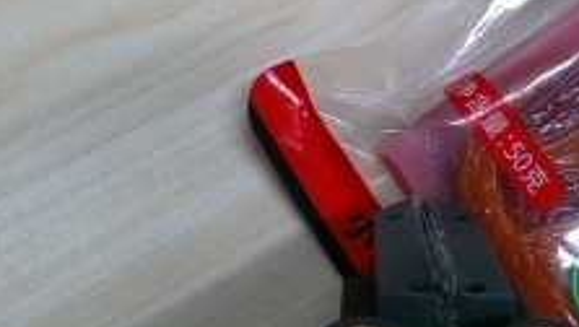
Could you tell me how far apart point (349, 107) and point (203, 271) really are in cm? Number only.
4.6

What distance is there between point (125, 157) and point (263, 115) in cm? Number only.
2.8

Compute the depth of point (203, 271) in camera coordinates. Use cm. Number only.
11.0

how far away is point (427, 260) from the camera in this shot
Use cm. Number only.
7.8

